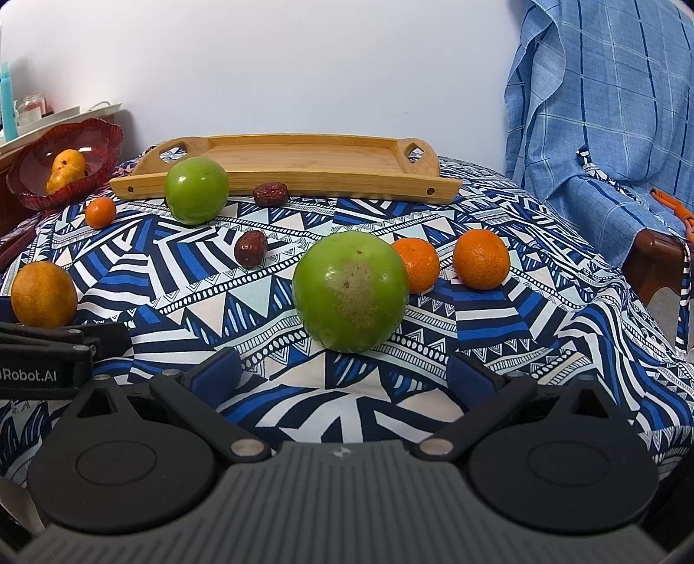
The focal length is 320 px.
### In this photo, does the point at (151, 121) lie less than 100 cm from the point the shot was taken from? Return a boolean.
true

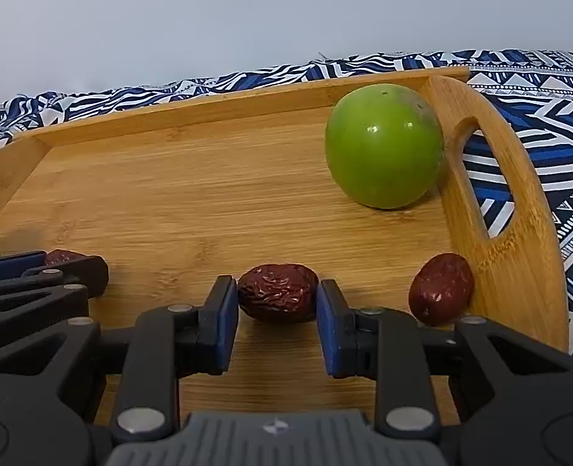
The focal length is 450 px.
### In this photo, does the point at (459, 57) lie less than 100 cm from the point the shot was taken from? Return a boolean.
true

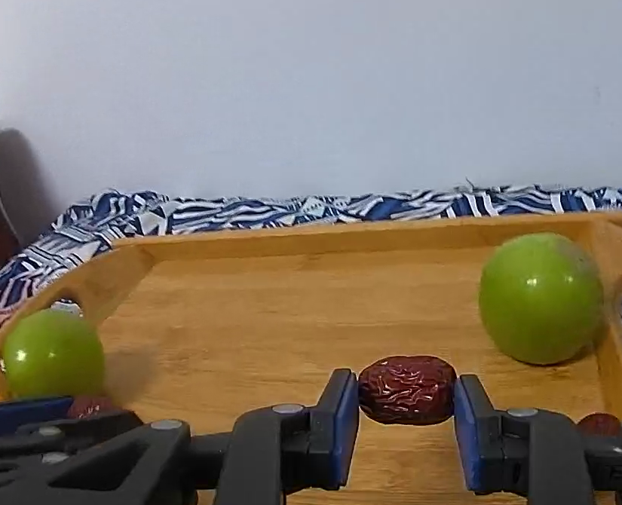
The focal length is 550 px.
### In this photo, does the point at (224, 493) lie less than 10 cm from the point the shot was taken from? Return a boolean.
true

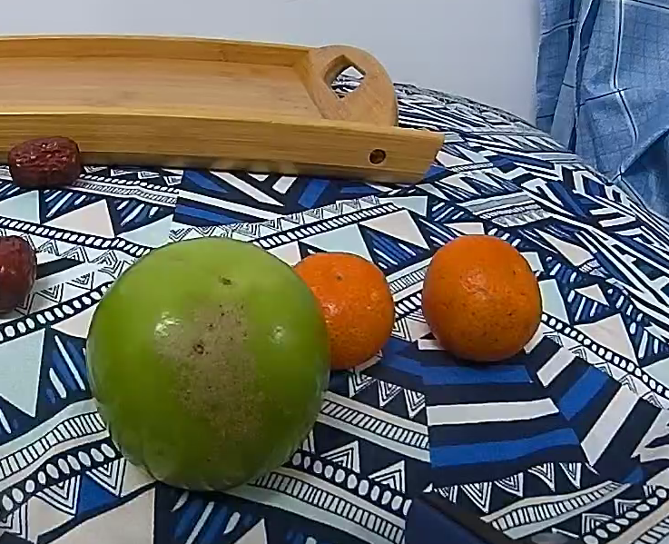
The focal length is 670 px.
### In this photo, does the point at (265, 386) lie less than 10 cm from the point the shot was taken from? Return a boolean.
false

